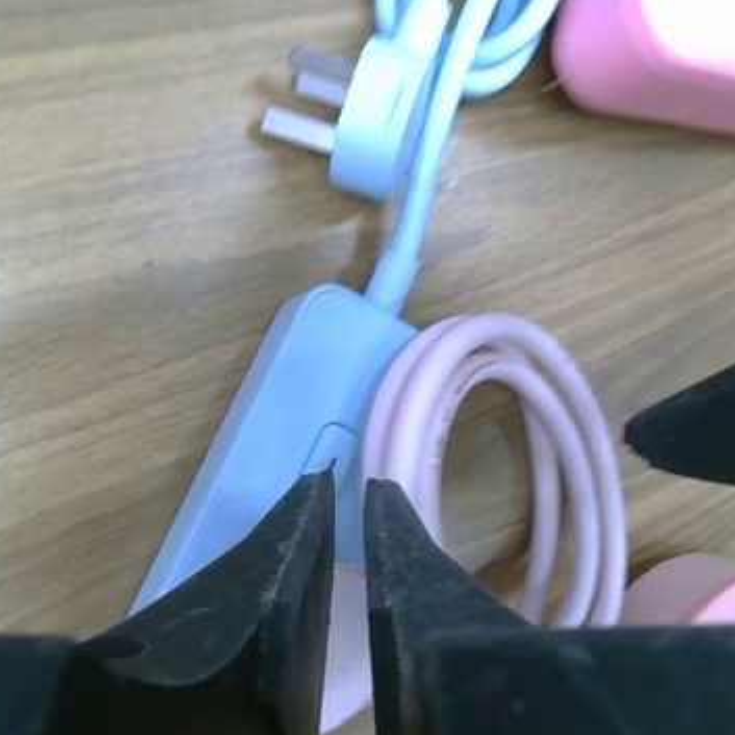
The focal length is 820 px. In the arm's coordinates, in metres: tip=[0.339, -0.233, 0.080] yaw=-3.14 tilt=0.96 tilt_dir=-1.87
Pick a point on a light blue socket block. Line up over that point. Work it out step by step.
Light blue socket block: pixel (294, 421)
Going straight down, the gripper lands at: (259, 467)
Gap right in the image ~ 0.001 m
Gap up in the image ~ 0.012 m
Image right, in the arm's axes = (cos(yaw), sin(yaw)) = (cos(-3.14), sin(-3.14)) = (-1.000, -0.002)
Image up, in the arm's axes = (-sin(yaw), cos(yaw)) = (0.002, -1.000)
Move = gap right * image right + gap up * image up = 0.001 * (-1.000, -0.002) + 0.012 * (0.002, -1.000) = (-0.001, -0.012) m
Target = tip + move = (0.339, -0.233) + (-0.001, -0.012) = (0.338, -0.245) m
Distance to move = sqrt((-0.001)**2 + (-0.012)**2) = 0.012 m
Lined up to begin with (within 0.02 m)? 0.012 < 0.02, so yes
